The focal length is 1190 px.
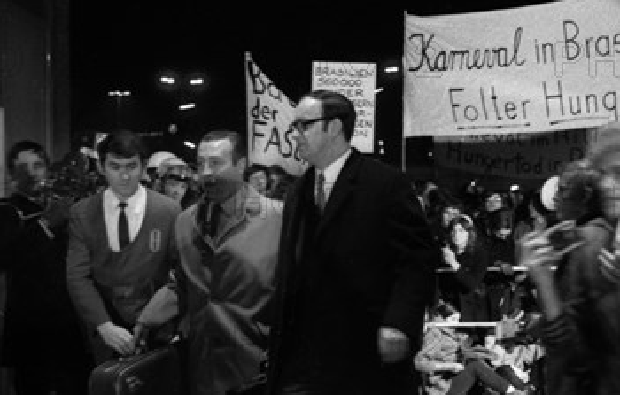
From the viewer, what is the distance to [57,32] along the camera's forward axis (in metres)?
11.3

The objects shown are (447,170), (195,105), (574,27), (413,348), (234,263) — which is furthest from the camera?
(195,105)

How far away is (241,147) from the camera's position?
5.98 m

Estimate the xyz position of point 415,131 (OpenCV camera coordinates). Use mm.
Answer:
(946, -589, 10667)

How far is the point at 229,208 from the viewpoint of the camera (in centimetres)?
575

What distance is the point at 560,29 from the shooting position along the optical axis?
1000 cm

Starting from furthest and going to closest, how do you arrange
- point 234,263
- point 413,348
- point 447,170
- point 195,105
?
point 195,105 > point 447,170 > point 234,263 > point 413,348

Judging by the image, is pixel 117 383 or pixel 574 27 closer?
pixel 117 383

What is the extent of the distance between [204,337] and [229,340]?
14 centimetres

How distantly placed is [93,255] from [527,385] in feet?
18.8

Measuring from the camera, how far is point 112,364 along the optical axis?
18.6 ft

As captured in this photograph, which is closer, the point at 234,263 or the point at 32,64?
the point at 234,263

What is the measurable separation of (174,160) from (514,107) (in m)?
3.51

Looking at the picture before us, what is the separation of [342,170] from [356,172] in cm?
7

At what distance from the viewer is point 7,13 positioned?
10.3m

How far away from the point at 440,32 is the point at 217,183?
17.6 ft

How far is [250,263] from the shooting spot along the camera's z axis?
560 centimetres

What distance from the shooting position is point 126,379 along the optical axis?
5.52 meters

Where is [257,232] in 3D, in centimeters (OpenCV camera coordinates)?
(-25, 17, 568)

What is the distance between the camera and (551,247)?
4.13 meters

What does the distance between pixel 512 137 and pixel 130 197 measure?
5833 mm

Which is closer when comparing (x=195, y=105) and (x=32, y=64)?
(x=32, y=64)

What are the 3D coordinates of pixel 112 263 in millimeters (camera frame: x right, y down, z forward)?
(-1024, 341, 6236)
